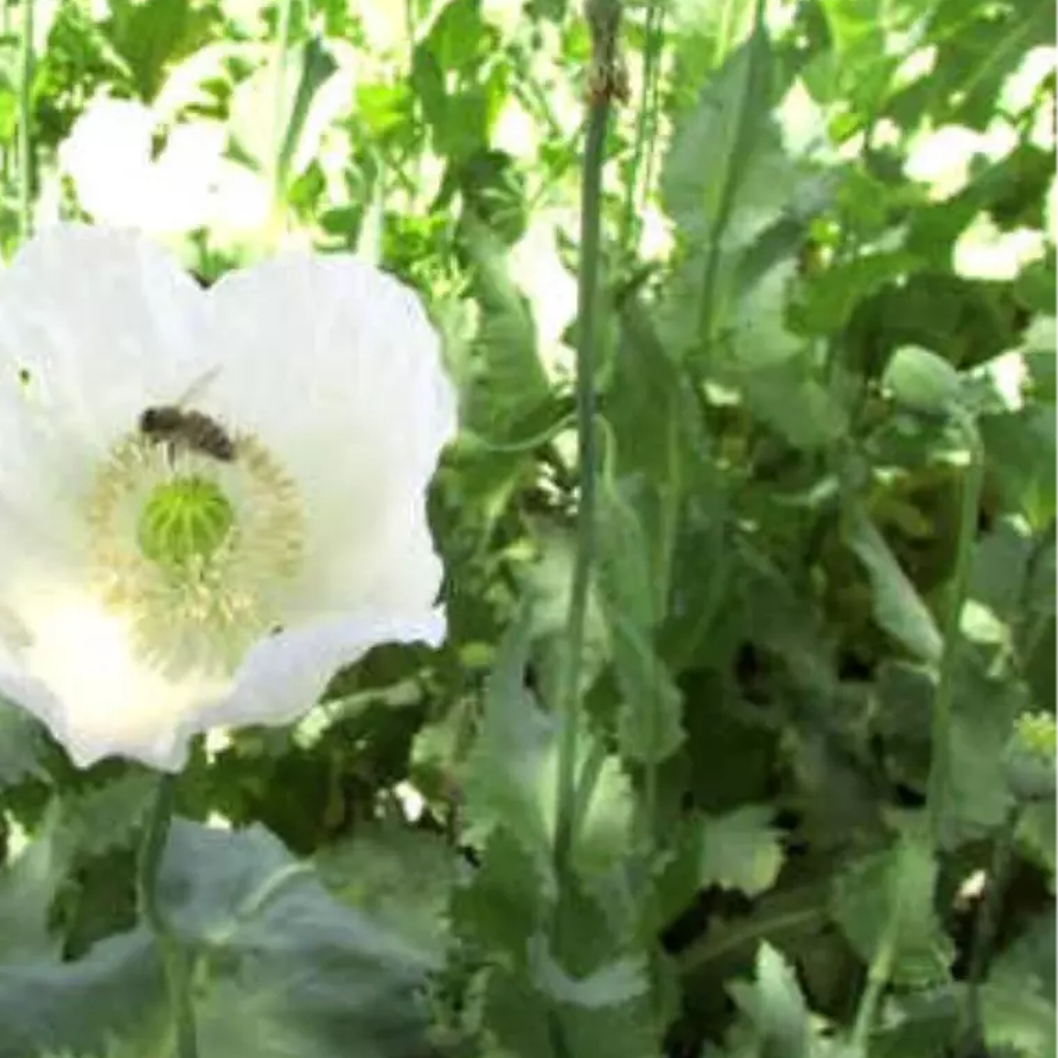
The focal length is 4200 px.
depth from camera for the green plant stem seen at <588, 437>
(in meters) 0.977 meters.
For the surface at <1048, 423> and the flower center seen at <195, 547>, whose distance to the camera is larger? The surface at <1048, 423>.
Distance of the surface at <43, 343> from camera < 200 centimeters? Yes.
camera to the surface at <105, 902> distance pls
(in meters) 1.197 meters.
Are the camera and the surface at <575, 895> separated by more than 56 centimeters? Yes.
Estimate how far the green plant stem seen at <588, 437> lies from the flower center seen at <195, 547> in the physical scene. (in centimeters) 11.4 centimeters.
